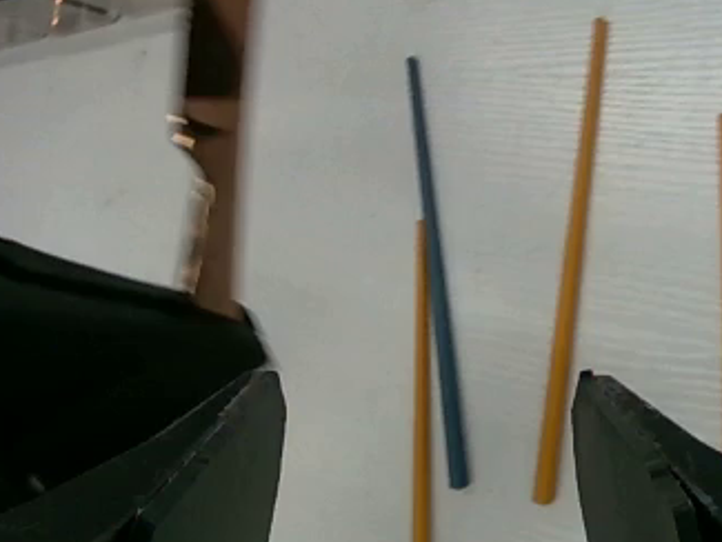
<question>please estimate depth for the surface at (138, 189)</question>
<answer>0.508 meters</answer>
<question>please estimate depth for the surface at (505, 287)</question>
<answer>0.349 meters</answer>
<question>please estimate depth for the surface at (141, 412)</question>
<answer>0.238 meters</answer>
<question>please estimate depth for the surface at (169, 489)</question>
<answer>0.093 meters</answer>
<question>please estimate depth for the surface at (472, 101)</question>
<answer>0.365 meters</answer>
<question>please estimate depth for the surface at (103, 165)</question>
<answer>0.532 meters</answer>
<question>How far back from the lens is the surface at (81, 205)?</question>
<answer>0.545 meters</answer>
